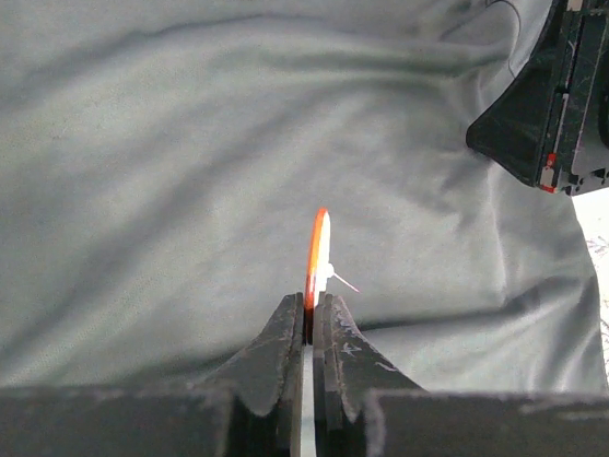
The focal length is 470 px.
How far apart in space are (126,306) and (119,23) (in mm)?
142

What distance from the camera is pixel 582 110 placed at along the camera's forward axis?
0.678 ft

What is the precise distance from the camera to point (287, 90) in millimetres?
275

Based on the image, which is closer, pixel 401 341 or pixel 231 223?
pixel 231 223

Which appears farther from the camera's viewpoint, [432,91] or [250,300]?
[432,91]

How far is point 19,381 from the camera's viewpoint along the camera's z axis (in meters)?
0.208

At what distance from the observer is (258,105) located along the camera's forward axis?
26.7cm

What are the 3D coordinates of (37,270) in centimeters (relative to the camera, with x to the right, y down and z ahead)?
(-12.2, 1.9, 21.8)

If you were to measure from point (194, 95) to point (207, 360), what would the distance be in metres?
0.139

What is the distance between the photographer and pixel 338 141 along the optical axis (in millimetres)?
285

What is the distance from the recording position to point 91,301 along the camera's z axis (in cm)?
22.6

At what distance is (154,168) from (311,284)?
0.147m

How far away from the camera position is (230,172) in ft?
0.849

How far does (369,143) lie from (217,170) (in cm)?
9.7

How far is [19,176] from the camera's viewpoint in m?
0.219

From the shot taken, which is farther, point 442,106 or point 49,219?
point 442,106

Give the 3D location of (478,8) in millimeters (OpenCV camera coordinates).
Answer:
(123, -155, 331)

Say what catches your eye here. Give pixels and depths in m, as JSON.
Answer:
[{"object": "orange brooch", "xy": [319, 247], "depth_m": 0.133}, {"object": "grey-green shirt", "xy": [107, 165], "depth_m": 0.234}]
